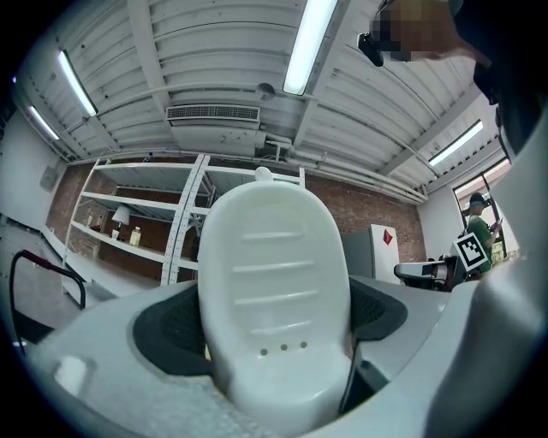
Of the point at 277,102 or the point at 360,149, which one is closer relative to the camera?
the point at 277,102

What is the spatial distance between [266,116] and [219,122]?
625mm

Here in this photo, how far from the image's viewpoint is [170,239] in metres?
0.798

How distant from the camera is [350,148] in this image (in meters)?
1.815

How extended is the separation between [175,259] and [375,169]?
3338 mm

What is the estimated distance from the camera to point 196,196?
1547mm

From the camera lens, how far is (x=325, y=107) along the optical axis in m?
1.277

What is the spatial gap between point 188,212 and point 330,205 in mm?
1852

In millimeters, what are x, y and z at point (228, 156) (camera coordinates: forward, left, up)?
(1723, 683, 856)

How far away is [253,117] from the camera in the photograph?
1265mm

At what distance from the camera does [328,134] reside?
166.3cm

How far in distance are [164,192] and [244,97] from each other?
166.2cm

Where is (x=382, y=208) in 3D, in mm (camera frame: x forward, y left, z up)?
(2167, -2153, 150)

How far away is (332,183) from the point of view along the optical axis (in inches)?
82.41

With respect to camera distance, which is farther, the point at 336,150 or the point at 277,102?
the point at 336,150

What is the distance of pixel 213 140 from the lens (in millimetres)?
1521

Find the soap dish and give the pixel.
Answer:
(275, 281)

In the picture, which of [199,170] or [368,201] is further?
[368,201]
